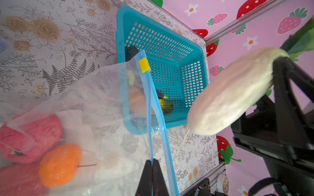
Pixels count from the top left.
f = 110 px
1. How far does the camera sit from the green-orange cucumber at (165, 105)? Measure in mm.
Depth: 361 mm.
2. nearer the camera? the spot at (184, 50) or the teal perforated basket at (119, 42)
It looks like the teal perforated basket at (119, 42) is nearer.
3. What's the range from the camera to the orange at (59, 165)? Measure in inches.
Depth: 7.1 in.
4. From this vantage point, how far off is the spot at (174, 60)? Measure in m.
It's 0.460 m away.
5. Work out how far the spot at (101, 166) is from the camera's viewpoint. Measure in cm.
About 24.8 cm.
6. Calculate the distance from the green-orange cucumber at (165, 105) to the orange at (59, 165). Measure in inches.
Roughly 11.1 in in a straight line.
